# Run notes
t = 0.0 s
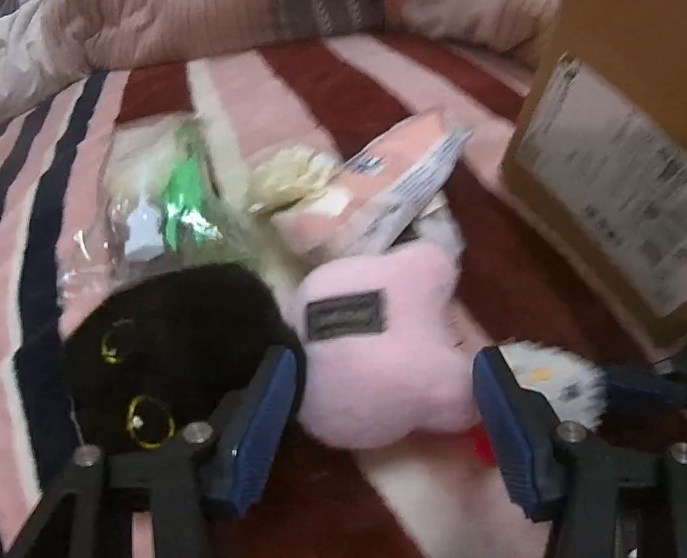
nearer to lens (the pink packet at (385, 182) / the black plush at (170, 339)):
the black plush
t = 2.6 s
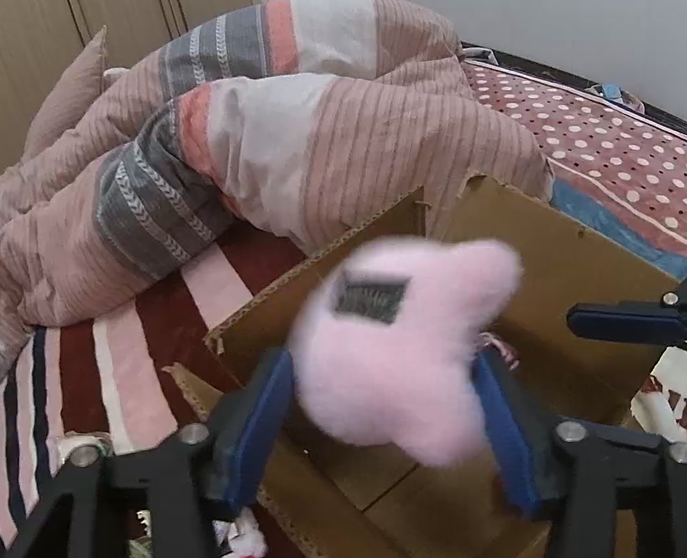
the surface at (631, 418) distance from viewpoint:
6.4in
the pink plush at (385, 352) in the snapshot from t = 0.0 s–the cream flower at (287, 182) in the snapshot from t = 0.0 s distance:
4.1in
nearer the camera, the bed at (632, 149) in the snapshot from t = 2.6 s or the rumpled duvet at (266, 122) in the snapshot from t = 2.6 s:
the rumpled duvet
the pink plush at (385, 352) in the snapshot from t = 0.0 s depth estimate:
4.9in
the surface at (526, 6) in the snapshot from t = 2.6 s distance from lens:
61.4in
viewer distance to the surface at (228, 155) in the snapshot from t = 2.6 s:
15.5in
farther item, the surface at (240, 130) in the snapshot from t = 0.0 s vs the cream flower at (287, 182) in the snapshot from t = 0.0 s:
the surface at (240, 130) in the snapshot from t = 0.0 s
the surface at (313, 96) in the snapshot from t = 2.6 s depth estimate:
13.9in
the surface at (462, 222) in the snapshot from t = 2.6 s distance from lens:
8.7in
